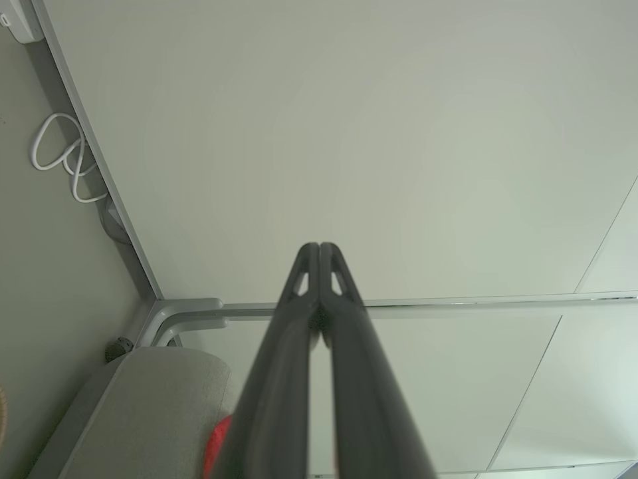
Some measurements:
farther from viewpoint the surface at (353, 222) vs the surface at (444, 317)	surface at (444, 317)
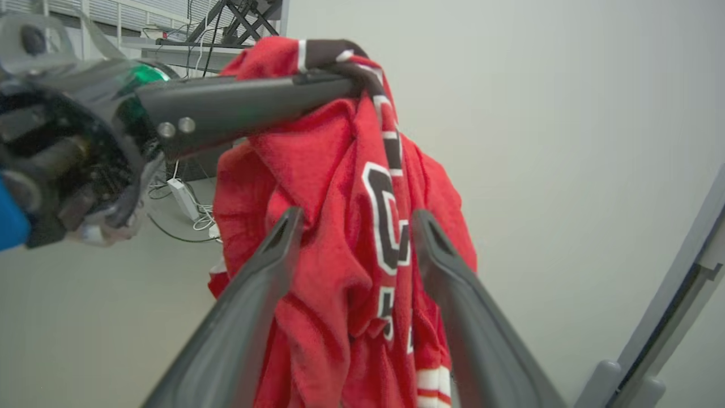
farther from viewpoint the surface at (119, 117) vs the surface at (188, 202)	surface at (188, 202)
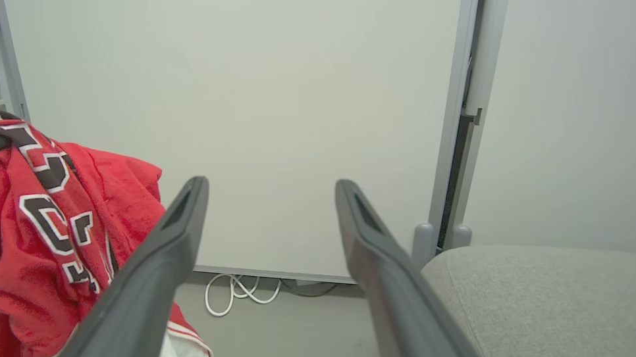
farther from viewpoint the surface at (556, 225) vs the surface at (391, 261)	surface at (556, 225)
